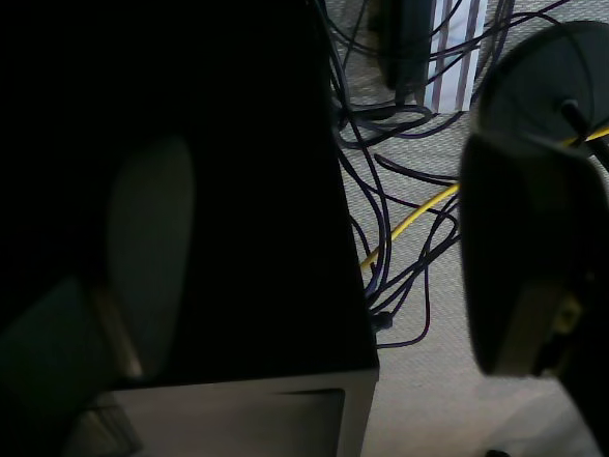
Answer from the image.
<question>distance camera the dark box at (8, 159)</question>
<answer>Estimated at 35.0 cm.</answer>
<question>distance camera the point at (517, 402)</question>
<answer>Estimated at 144.4 cm.</answer>
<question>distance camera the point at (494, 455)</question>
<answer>Estimated at 161.8 cm.</answer>
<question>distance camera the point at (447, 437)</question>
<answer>Estimated at 153.0 cm.</answer>
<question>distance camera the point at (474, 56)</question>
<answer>Estimated at 68.0 cm.</answer>
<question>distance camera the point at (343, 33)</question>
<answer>Estimated at 66.1 cm.</answer>
